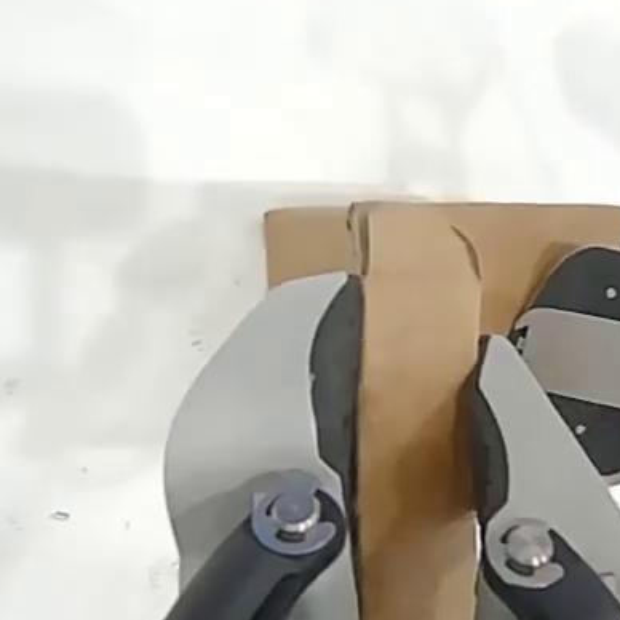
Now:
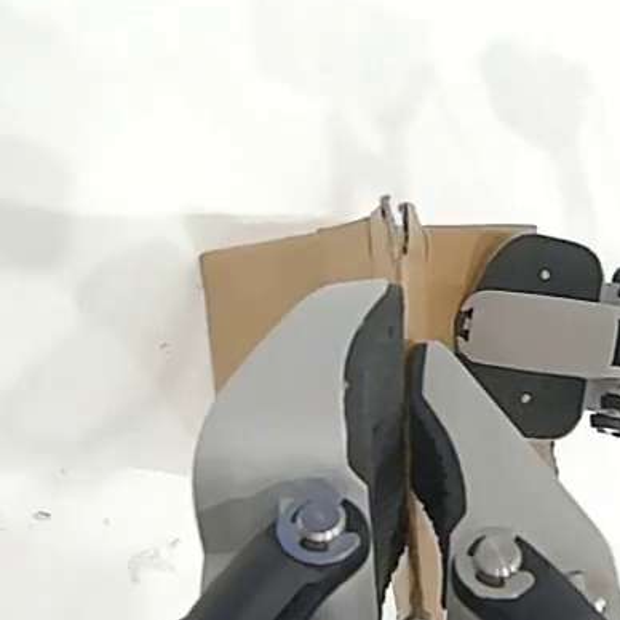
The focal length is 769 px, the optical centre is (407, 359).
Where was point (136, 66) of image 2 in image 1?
[202, 39]
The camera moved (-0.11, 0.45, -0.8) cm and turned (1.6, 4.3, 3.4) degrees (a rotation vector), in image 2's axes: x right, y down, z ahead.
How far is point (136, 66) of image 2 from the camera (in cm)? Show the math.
Same point in image 1: (202, 39)
Lens distortion: small
Corrected for the turn = (202, 39) rotated by (-1.6, -4.3, -3.4) degrees = (123, 71)
Disparity in x = 123 - 136 = -13 px
Pixels from centre = 123 - 407 = -284 px
Depth = (focal length · move right - pixels from centre · move ahead) / disparity = (769 · (-0.11) - (-284) · (-0.8)) / (-13) = (-84.59 - 227.2) / (-13) = -311.79 / (-13) = 24.0 cm
